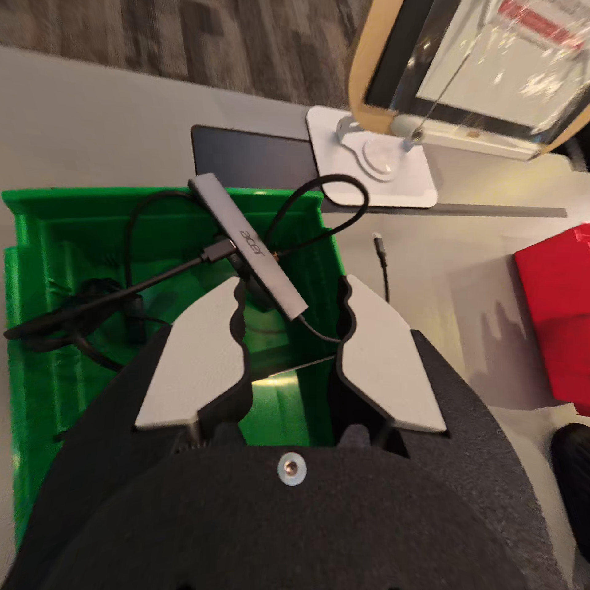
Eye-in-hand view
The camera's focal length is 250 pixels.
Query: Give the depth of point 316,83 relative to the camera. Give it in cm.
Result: 143.5 cm
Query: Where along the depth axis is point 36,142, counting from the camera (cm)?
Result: 24.3 cm
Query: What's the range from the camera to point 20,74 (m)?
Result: 0.252 m
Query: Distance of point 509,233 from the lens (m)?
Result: 0.490 m
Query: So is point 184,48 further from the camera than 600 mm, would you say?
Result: yes
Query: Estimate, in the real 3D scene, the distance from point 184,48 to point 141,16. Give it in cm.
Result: 21.8 cm
